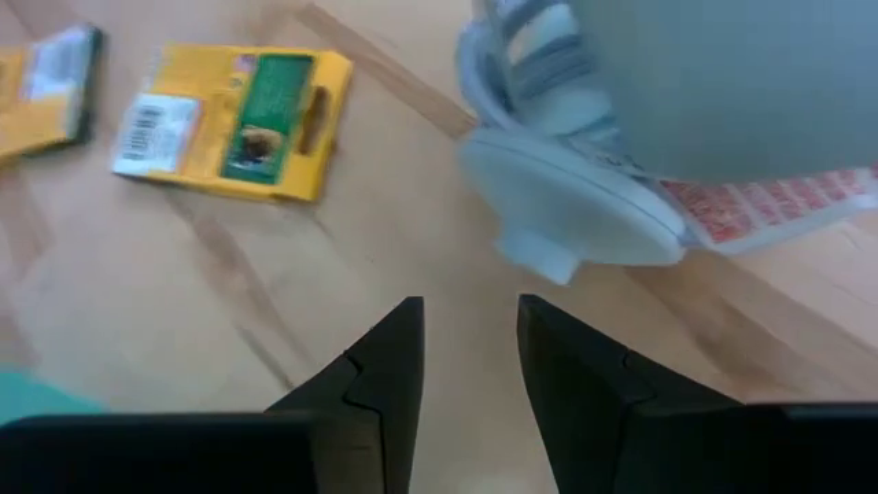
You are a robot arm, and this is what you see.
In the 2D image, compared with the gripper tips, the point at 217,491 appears lower.
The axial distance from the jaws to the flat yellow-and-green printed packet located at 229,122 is 12 centimetres.
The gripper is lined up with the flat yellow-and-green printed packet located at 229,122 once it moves 11 centimetres to the left and 4 centimetres up.
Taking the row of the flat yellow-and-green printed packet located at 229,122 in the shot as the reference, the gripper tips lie below it.
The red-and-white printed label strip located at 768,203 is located 7 centimetres from the end effector's fingertips.
